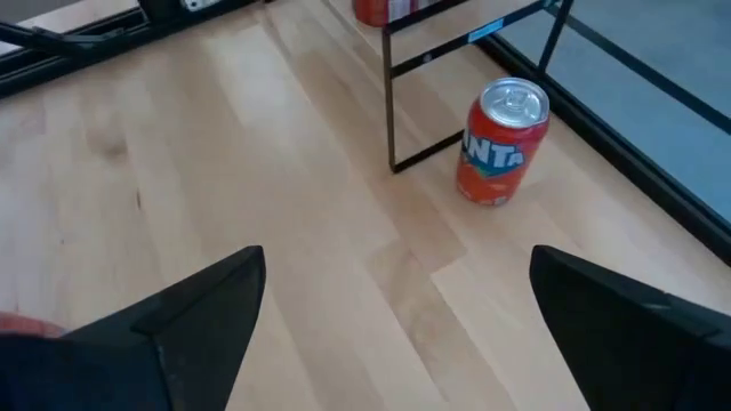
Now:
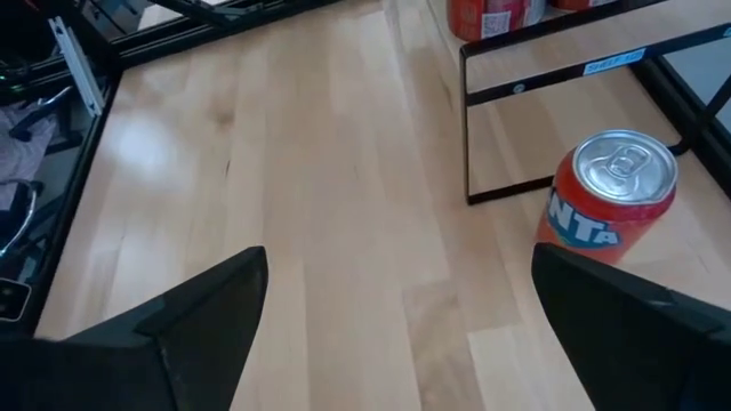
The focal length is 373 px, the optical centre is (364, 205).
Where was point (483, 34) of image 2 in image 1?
[390, 19]
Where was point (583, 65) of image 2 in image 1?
[467, 35]
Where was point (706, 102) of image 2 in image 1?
[536, 62]
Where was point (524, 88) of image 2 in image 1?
[431, 57]
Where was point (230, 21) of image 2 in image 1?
[85, 49]
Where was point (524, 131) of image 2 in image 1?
[418, 106]
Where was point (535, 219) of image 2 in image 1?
[450, 171]
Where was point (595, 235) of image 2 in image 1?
[508, 159]
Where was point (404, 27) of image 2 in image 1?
[285, 37]
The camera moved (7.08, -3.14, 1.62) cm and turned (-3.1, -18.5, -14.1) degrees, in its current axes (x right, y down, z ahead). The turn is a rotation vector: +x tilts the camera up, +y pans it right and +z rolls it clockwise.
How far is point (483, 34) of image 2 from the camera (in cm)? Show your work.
In image 1: (390, 19)
Lens distortion: small
With the camera's turn undone = (390, 19) rotated by (3.1, 18.5, 14.1) degrees = (576, 2)
Shift in x = 576 − 483 = 93 px
Pixels from centre = 576 − 364 = 212 px
Depth = (focal length × move right − pixels from centre × move ahead) ÷ shift = (373 × 7.08 − 212 × 1.62) ÷ 93 = (2640.84 − 343.44) ÷ 93 = 2297.4 ÷ 93 = 24.7 cm
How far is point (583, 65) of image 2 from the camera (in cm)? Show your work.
In image 1: (467, 35)
Lens distortion: small
With the camera's turn undone = (467, 35) rotated by (3.1, 18.5, 14.1) degrees = (673, 29)
Shift in x = 673 − 583 = 90 px
Pixels from centre = 673 − 364 = 309 px
Depth = (focal length × move right − pixels from centre × move ahead) ÷ shift = (373 × 7.08 − 309 × 1.62) ÷ 90 = (2640.84 − 500.58) ÷ 90 = 2140.26 ÷ 90 = 23.8 cm
